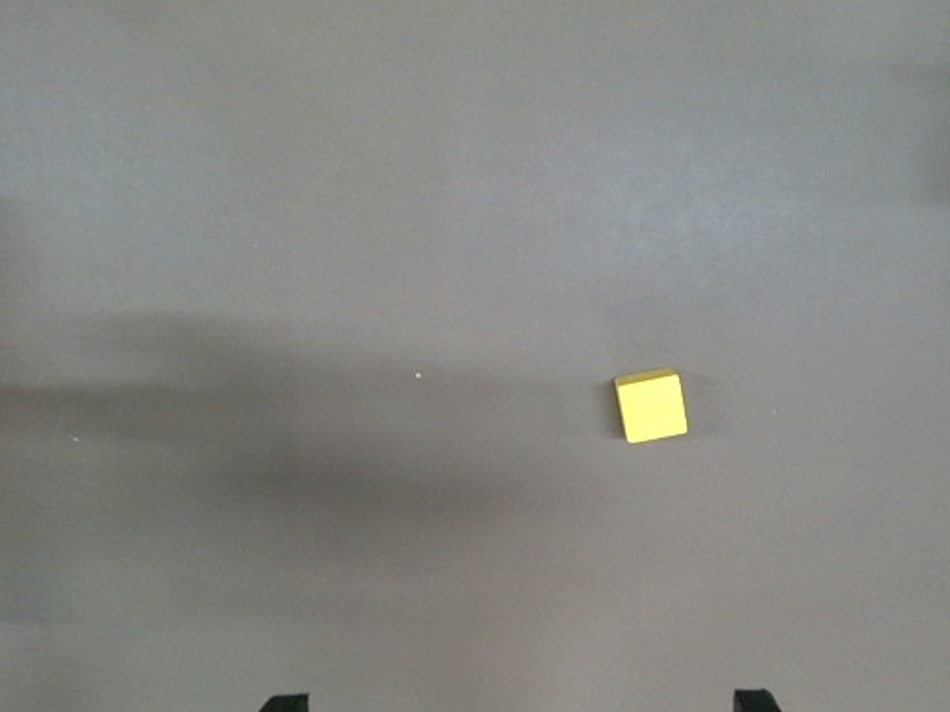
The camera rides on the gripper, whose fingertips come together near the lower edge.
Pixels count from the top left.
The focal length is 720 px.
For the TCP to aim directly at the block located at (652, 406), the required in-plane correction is 8.0 cm right and 4.1 cm up.
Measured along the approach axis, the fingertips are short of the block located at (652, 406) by 42.0 cm.
